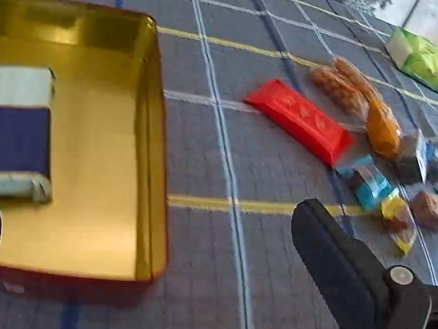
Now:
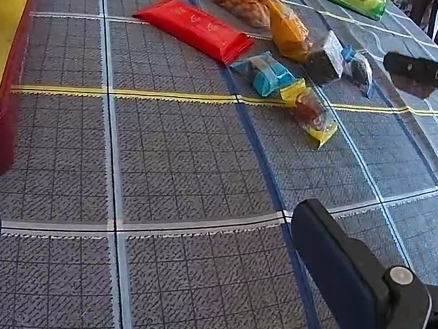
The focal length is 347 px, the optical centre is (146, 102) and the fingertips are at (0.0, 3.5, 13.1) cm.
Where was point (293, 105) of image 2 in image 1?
[389, 218]
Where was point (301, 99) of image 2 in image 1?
[396, 214]
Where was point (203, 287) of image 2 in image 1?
out of view
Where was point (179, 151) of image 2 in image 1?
[298, 272]
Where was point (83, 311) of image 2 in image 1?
out of view
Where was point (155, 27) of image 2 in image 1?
[267, 118]
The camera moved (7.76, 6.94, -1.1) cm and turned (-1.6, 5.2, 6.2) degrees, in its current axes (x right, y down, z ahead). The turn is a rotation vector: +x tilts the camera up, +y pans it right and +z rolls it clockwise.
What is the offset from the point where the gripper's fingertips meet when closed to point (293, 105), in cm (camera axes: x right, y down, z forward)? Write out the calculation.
In image 1: (389, 218)
Lens distortion: too large to triangulate
Depth by eye ≈ 26.8 cm
Right of the camera ≈ 12.1 cm
Down from the camera ≈ 0.3 cm
From the fingertips = (right, down, depth) - fingertips = (12.1, 0.3, 26.8) - (0.0, 3.5, 13.1) = (12.1, -3.2, 13.7) cm
Between the fingers? no
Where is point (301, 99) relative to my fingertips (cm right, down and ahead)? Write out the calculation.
In image 1: (396, 214)
Lens distortion: too large to triangulate
Depth by eye ≈ 26.2 cm
Right of the camera ≈ 12.5 cm
Down from the camera ≈ -0.2 cm
From the fingertips = (right, down, depth) - fingertips = (12.5, -0.2, 26.2) - (0.0, 3.5, 13.1) = (12.5, -3.7, 13.1) cm
Between the fingers? no
